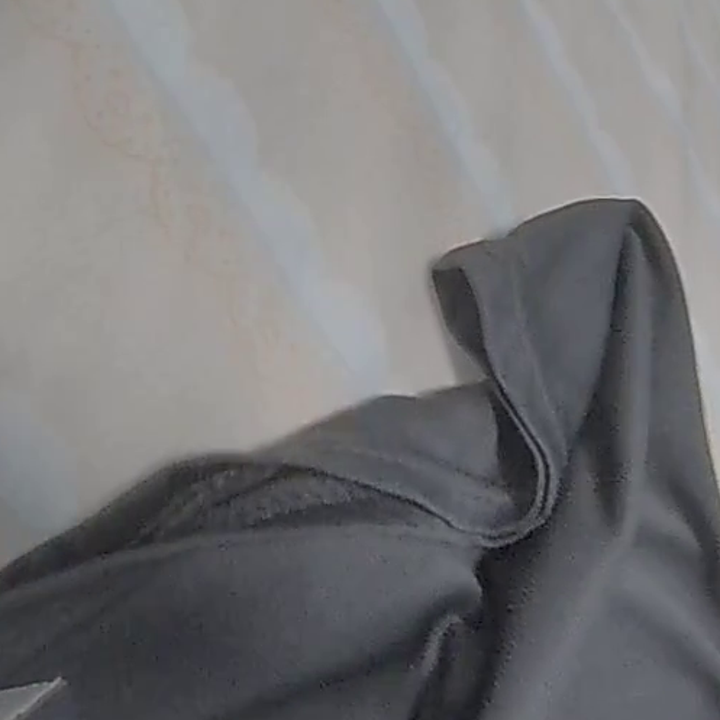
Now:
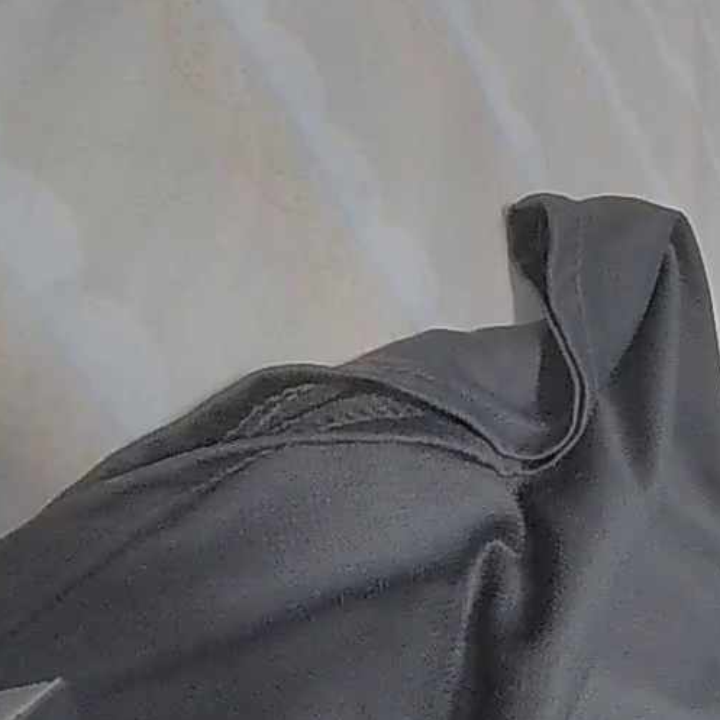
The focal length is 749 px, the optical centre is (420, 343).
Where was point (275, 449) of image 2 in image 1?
[198, 549]
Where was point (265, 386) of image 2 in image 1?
[185, 476]
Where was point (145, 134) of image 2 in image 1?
[47, 197]
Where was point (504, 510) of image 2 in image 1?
[460, 585]
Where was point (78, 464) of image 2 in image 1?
out of view
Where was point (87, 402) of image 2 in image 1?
out of view
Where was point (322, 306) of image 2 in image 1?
[252, 377]
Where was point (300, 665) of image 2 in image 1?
out of view
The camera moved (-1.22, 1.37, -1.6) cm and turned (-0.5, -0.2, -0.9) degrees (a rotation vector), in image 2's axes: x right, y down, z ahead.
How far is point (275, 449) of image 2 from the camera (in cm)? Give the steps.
In image 1: (198, 549)
Lens distortion: too large to triangulate
Depth by eye ≈ 15.0 cm
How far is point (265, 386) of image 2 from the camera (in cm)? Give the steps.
In image 1: (185, 476)
Lens distortion: too large to triangulate
Depth by eye ≈ 14.6 cm
